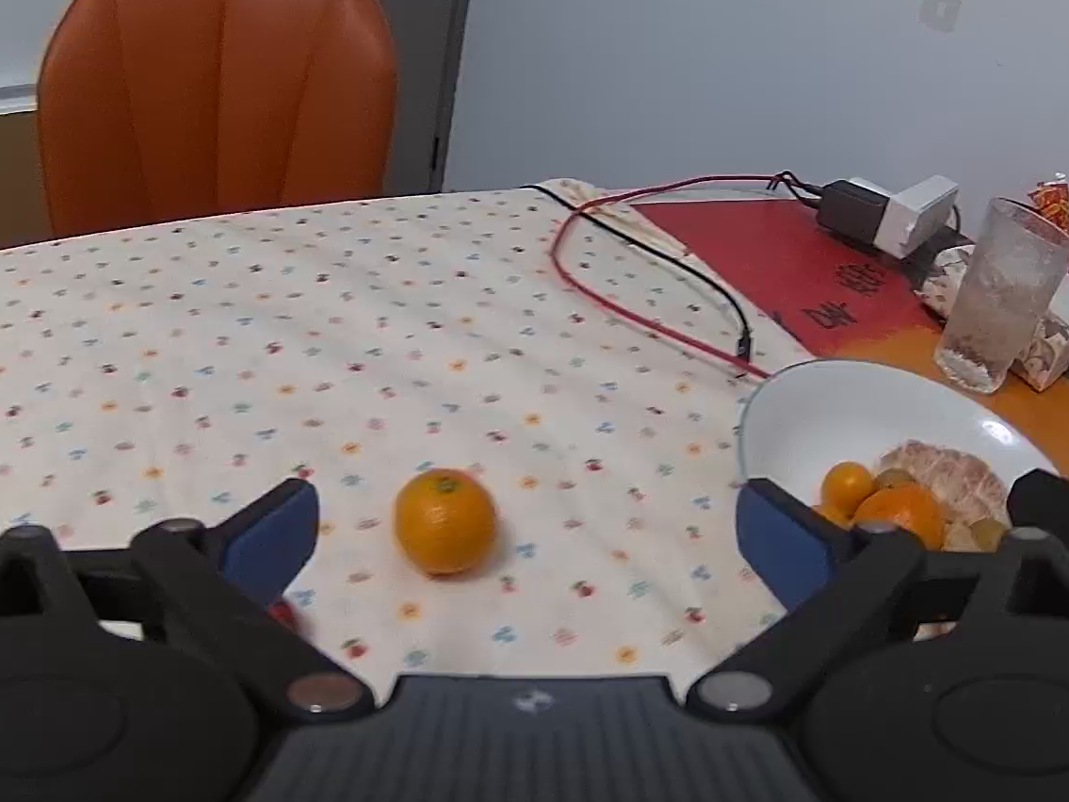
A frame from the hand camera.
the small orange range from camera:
0.242 m
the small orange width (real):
0.039 m
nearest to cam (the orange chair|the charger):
The charger
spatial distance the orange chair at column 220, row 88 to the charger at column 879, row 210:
0.822 m
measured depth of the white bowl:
0.350 m
